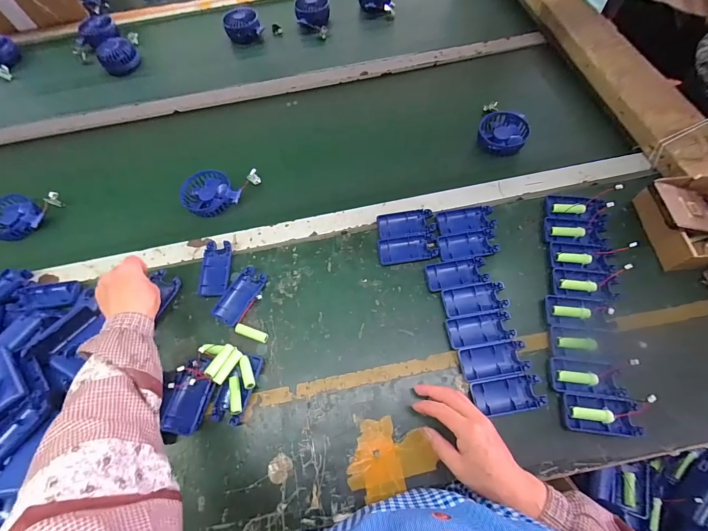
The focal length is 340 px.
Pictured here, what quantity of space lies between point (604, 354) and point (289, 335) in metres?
0.443

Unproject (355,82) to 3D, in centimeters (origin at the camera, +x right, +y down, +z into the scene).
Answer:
(0.3, -41.5, 76.4)

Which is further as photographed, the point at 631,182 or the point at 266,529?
the point at 631,182

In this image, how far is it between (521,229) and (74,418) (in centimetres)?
63.0

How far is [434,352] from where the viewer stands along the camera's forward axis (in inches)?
19.29

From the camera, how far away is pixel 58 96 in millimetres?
836

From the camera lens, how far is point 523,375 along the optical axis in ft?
1.507

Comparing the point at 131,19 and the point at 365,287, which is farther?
the point at 131,19

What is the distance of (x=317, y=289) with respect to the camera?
53.8 cm

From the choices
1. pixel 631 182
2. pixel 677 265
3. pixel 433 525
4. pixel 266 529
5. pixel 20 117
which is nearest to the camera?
pixel 433 525

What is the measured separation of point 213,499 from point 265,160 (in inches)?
21.89

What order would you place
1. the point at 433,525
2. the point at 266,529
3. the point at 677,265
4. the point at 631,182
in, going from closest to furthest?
1. the point at 433,525
2. the point at 266,529
3. the point at 677,265
4. the point at 631,182

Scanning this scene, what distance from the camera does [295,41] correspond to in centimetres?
86.7

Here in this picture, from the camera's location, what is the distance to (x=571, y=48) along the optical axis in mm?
712

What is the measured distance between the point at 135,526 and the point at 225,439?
0.689ft

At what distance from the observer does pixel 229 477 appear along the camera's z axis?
441 millimetres

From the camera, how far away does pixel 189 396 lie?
46.0 cm

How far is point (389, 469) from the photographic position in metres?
0.435

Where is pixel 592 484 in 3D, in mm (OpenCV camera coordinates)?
(395, 362, 559)

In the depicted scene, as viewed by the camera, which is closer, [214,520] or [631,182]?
[214,520]

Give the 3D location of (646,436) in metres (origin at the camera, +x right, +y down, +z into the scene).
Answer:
(0.364, 0.213, 0.420)

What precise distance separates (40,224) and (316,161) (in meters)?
0.527

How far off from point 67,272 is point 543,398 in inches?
30.21
